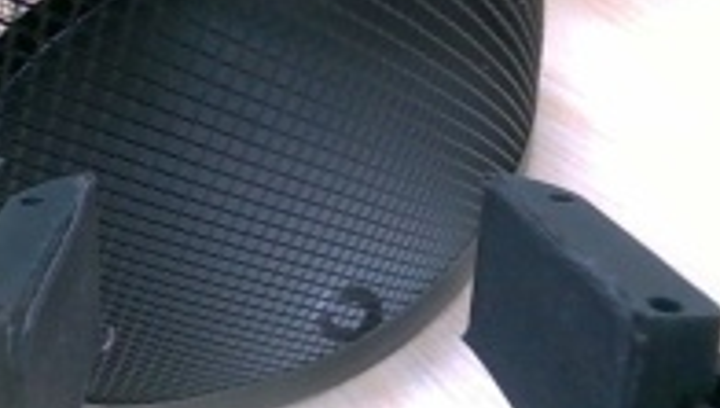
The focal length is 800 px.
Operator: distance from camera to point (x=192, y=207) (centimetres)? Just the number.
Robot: 14.3
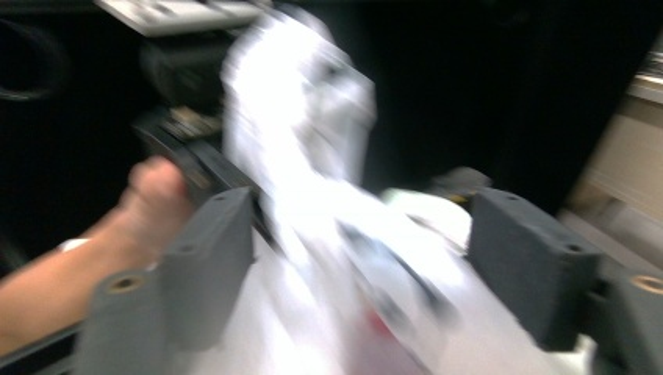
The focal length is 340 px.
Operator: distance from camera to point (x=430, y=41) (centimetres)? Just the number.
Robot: 131.0
